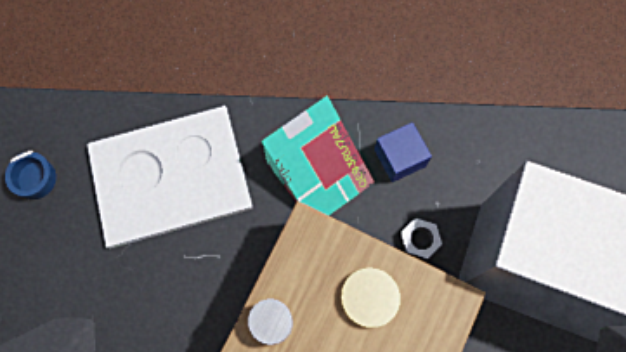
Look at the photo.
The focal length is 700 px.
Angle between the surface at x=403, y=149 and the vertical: 90 degrees
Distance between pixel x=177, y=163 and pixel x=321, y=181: 4 in
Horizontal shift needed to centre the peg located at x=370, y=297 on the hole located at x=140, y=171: 8 in
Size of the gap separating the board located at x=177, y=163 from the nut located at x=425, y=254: 4 in
